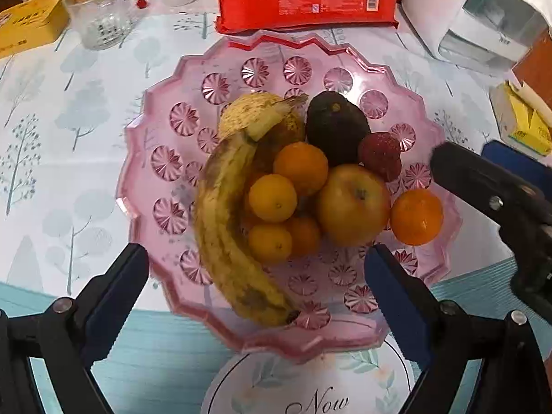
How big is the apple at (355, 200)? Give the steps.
True size: about 6.1 cm
Opposite edges: (334, 243), (371, 172)
Size in the image = sqrt((371 - 334)^2 + (243 - 172)^2) = 80 px
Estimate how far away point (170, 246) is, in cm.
17.7
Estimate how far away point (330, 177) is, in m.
0.206
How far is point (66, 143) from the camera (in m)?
0.258
